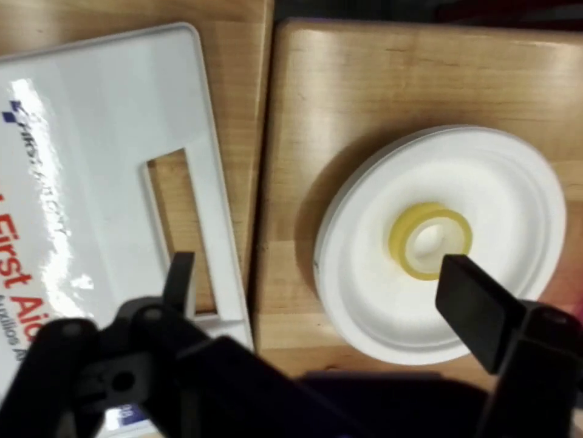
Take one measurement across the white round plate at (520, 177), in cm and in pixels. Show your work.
Physical size ≈ 15.5 cm
Edges: (332, 323), (543, 157)
Size in the image = √((543 - 332)² + (323 - 157)²) = 268 px
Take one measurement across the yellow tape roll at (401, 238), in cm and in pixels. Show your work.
Physical size ≈ 4.7 cm
Edges: (397, 264), (459, 213)
Size in the image = √((459 - 397)² + (264 - 213)²) = 80 px
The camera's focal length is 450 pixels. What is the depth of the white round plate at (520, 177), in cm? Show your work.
Distance = focal length · physical size / size in the image = 450 · 15.5 / 268 = 26.0 cm
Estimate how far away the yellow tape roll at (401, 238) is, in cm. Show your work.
Distance = focal length · physical size / size in the image = 450 · 4.7 / 80 = 26.4 cm
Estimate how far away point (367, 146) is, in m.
0.262
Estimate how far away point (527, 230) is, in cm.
27.5
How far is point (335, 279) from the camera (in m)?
0.261
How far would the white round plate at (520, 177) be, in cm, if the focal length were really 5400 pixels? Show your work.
Distance = focal length · physical size / size in the image = 5400 · 15.5 / 268 = 312.3 cm
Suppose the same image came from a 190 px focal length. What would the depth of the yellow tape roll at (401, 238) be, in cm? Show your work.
Distance = focal length · physical size / size in the image = 190 · 4.7 / 80 = 11.2 cm
